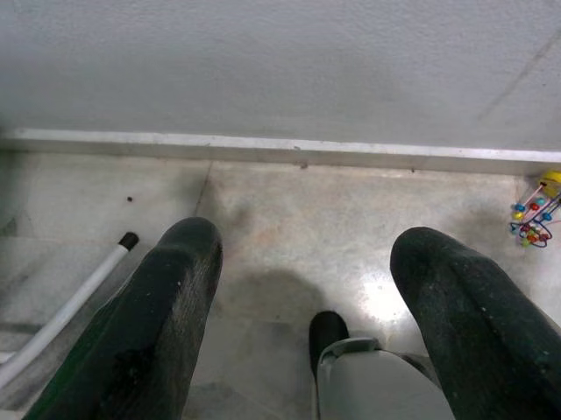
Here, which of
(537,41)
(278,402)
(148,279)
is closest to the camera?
(148,279)

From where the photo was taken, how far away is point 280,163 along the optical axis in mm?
661

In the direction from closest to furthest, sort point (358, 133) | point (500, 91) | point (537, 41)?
point (537, 41)
point (500, 91)
point (358, 133)

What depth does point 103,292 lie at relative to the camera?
2.137ft

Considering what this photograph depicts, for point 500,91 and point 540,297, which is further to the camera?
point 540,297

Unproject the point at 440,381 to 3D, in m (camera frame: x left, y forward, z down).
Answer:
(-0.035, 0.079, 0.038)

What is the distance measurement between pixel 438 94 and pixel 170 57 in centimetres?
29.1

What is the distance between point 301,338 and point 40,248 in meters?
0.517

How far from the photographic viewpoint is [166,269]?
7.0 centimetres

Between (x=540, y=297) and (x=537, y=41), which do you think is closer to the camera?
(x=537, y=41)

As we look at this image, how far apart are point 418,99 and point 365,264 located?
1.035ft

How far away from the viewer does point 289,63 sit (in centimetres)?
35.7

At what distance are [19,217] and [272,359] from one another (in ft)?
1.816

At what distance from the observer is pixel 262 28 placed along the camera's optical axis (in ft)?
1.005

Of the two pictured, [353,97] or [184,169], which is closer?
[353,97]

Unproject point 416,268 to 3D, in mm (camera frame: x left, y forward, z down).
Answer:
(-34, 91, 15)

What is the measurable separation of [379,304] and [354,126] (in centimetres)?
31.6

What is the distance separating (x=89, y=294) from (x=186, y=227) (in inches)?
23.62

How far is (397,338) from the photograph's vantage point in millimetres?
611

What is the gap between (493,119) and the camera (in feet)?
1.473

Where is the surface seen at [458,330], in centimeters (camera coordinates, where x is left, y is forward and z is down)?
(-3.5, 7.1, 2.4)

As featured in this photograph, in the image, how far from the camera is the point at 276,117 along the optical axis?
0.490 m

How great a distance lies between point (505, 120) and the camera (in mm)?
447
